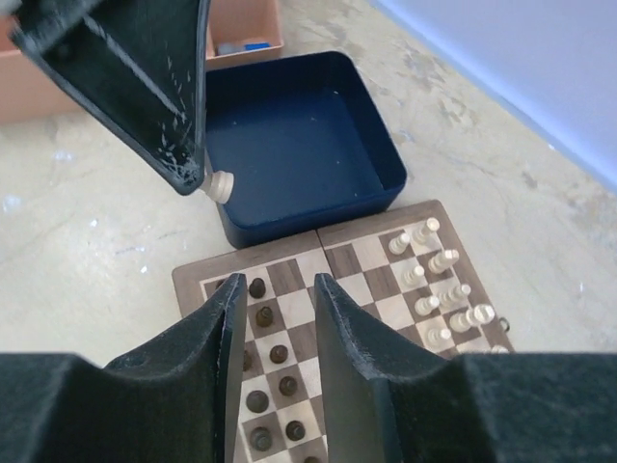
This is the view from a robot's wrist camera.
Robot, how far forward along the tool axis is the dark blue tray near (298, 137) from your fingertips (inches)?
Approx. 12.2 in.

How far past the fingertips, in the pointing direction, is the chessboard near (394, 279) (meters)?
Approx. 0.141 m.

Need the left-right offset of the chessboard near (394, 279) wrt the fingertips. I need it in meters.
Right by 0.109 m.

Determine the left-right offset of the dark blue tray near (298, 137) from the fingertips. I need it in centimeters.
Right by 1.8 cm.

